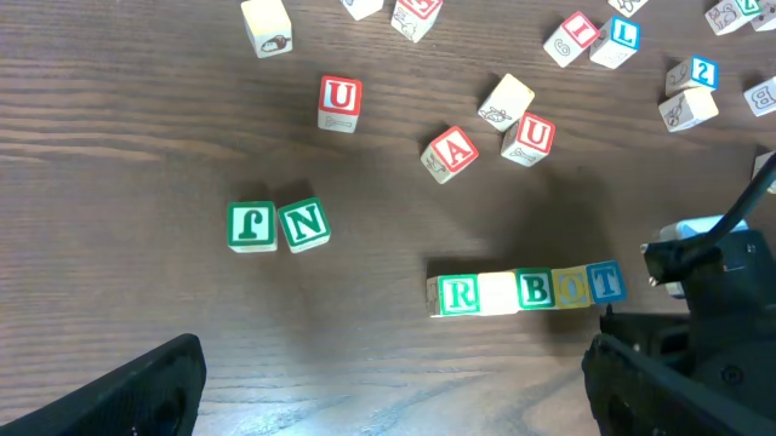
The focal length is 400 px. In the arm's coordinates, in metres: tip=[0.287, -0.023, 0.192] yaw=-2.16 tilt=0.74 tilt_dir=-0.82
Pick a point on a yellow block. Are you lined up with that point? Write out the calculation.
Yellow block: pixel (570, 277)
Spot straight below the gripper: (332, 334)
Gap right in the image ≈ 0.173 m
Gap up in the image ≈ 0.042 m
Image right, in the arm's axes = (cos(yaw), sin(yaw)) = (cos(-2.16), sin(-2.16)) = (-0.556, -0.831)
Image up, in the arm's axes = (-sin(yaw), cos(yaw)) = (0.831, -0.556)
Move = gap right × image right + gap up × image up = 0.173 × (-0.556, -0.831) + 0.042 × (0.831, -0.556) = (-0.061, -0.167) m
Target = tip + move = (0.287, -0.023) + (-0.061, -0.167) = (0.226, -0.190) m
Distance to move = √((-0.061)² + (-0.167)²) = 0.178 m
Lined up (within 0.02 m)? 0.178 ≥ 0.02, so no
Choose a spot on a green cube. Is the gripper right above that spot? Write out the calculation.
Green cube: pixel (251, 229)
Spot straight below the gripper: (332, 334)
Gap right in the image ≈ -0.059 m
Gap up in the image ≈ 0.068 m
Image right, in the arm's axes = (cos(yaw), sin(yaw)) = (cos(-2.16), sin(-2.16)) = (-0.556, -0.831)
Image up, in the arm's axes = (-sin(yaw), cos(yaw)) = (0.831, -0.556)
Move = gap right × image right + gap up × image up = -0.059 × (-0.556, -0.831) + 0.068 × (0.831, -0.556) = (0.089, 0.011) m
Target = tip + move = (0.287, -0.023) + (0.089, 0.011) = (0.376, -0.012) m
Distance to move = √(0.089² + 0.011²) = 0.090 m
Lined up (within 0.02 m)? 0.090 ≥ 0.02, so no
